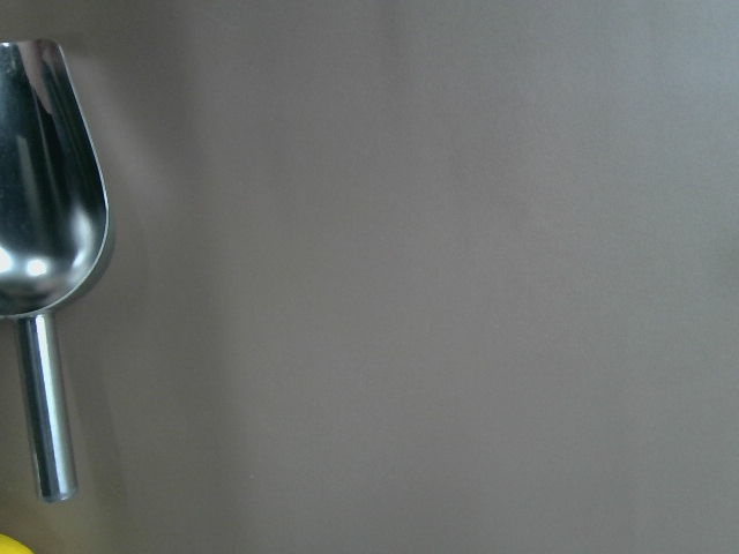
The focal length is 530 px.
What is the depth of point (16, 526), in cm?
32.9
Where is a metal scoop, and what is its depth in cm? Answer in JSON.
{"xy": [54, 219], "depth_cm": 28.5}
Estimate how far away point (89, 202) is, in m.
0.281
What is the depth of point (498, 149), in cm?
31.6
